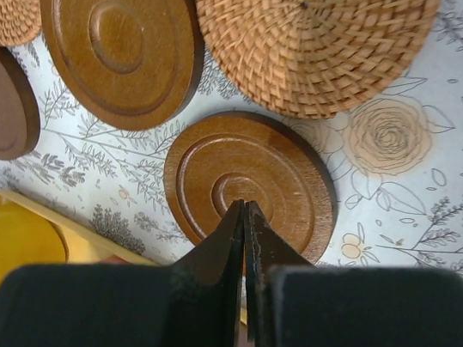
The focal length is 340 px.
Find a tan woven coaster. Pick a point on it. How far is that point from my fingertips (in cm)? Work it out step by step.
Where the fingertips would meet: pixel (245, 205), depth: about 14.9 cm
Tan woven coaster: pixel (313, 33), depth: about 14.9 cm
Ahead = object depth - fingertip depth = 14.9 - 14.9 = 0.0 cm
Right of the fingertips: about 3.0 cm
Down from the fingertips: about -7.7 cm
Distance = sqrt(ahead^2 + right^2 + down^2) = sqrt(0.0^2 + 3.0^2 + (-7.7)^2) = 8.3 cm
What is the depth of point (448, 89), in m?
0.141
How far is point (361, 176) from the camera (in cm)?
17.4
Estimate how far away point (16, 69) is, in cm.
24.3
